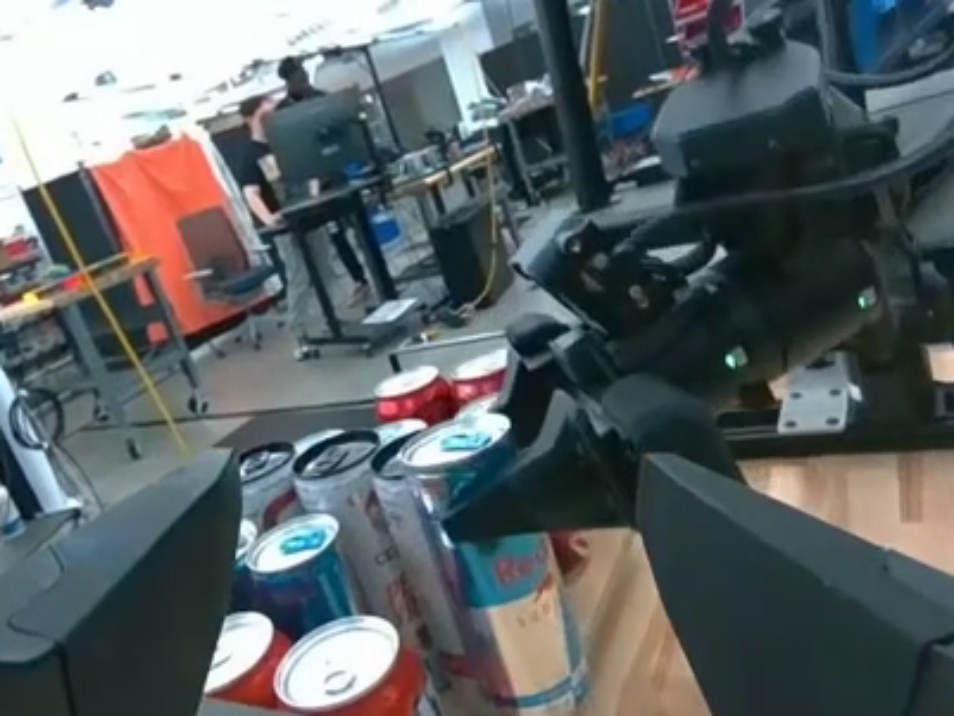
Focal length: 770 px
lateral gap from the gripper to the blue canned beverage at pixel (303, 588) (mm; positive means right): -44
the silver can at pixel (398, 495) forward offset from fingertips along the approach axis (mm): 244
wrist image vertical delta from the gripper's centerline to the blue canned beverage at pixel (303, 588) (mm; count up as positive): -186
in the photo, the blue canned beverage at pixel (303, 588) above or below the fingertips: below
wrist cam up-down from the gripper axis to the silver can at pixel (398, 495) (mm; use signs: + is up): -146
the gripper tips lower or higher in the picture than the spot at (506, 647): higher
